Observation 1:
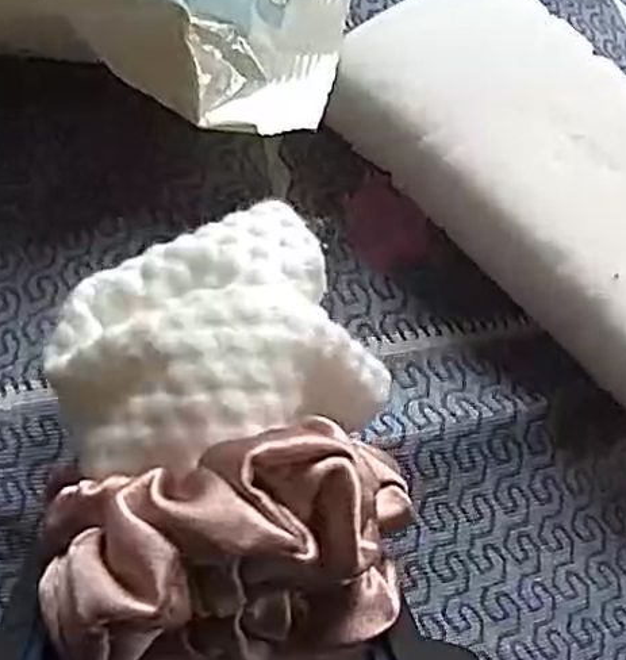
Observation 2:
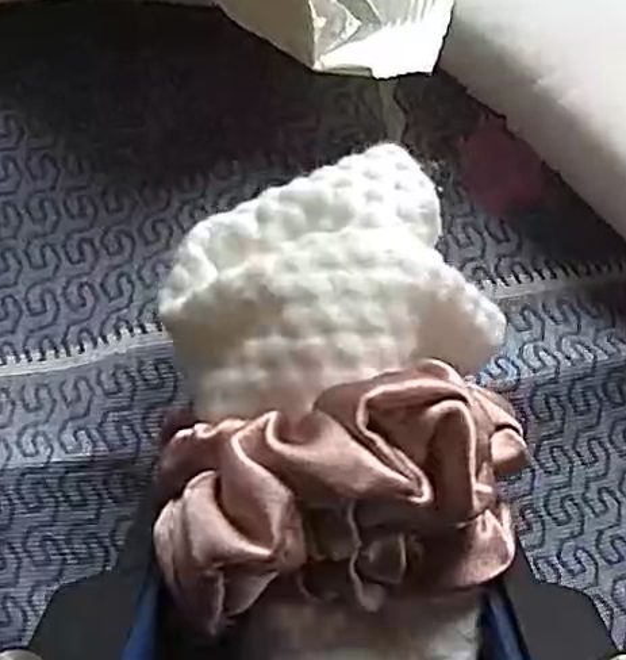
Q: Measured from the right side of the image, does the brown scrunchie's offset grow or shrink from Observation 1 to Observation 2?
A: Shrink.
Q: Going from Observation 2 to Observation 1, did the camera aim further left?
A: No.
